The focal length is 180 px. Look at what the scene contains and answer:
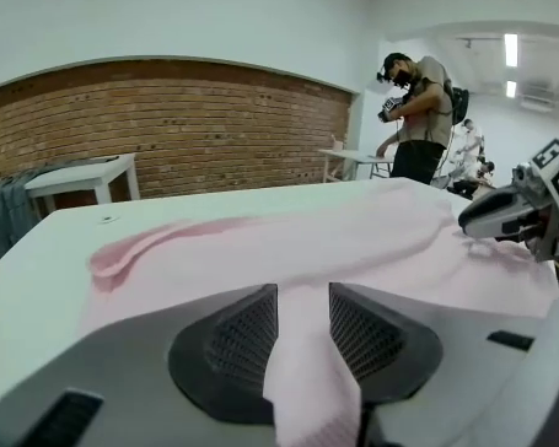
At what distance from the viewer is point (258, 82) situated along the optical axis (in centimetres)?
127.6

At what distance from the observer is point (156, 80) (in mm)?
959

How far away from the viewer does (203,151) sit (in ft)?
4.484

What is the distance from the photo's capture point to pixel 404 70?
708 mm

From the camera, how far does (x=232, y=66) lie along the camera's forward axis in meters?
1.131

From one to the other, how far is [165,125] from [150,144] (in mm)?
176

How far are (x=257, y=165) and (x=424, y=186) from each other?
4.468ft

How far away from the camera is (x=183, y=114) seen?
116.9 cm

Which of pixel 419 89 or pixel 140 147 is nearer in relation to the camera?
pixel 419 89

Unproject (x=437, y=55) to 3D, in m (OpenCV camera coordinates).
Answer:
(2.359, -2.467, 1.458)

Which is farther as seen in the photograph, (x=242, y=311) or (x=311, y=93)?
(x=311, y=93)

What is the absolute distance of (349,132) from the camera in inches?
74.63

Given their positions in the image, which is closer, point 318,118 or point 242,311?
point 242,311

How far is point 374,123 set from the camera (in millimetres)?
1770

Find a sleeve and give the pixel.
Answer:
(123, 249)

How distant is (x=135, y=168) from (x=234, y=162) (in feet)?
2.585

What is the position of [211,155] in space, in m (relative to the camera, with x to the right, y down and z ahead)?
(-0.565, -0.546, 1.413)

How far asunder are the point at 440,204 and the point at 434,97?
0.791 meters
